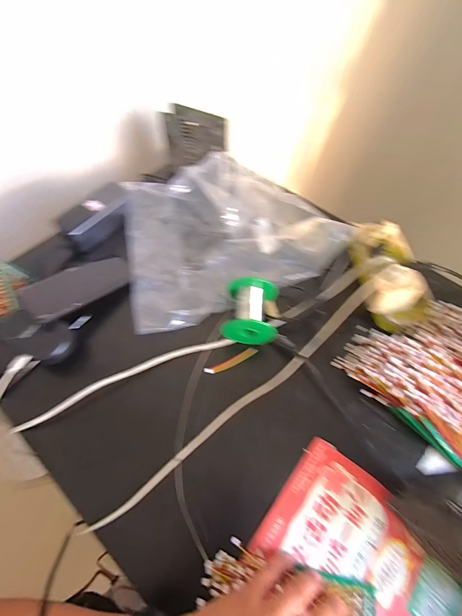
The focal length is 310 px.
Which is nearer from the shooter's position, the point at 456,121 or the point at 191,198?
the point at 191,198

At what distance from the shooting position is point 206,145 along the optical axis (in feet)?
1.80

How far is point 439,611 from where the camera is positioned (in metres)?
0.30

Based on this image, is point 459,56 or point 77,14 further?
point 77,14

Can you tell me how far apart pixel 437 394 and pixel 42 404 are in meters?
0.51

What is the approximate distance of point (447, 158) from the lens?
2.592 ft

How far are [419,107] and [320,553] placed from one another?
3.267 ft

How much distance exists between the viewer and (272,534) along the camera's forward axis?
334mm

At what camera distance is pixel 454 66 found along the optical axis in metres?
0.72

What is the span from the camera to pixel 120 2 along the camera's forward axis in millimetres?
1122

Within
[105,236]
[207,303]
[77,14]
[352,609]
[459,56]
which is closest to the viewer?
[352,609]

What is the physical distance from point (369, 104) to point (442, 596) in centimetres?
103.1

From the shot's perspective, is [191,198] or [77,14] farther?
[77,14]

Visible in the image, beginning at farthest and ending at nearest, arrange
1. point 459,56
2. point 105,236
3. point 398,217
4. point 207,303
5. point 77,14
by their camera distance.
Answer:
point 77,14
point 398,217
point 459,56
point 105,236
point 207,303

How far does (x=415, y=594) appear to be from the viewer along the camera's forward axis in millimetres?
314

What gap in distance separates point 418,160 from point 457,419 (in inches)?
29.72

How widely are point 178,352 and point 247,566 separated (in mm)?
250

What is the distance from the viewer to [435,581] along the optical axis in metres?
0.32

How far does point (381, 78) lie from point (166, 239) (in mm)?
761

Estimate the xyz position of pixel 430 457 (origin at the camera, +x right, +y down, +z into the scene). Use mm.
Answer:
(246, 185, 379)

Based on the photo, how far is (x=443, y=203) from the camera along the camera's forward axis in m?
0.81

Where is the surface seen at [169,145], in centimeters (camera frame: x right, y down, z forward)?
(-11.5, -30.5, 57.7)

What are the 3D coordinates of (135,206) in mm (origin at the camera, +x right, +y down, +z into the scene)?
(-166, -176, 532)
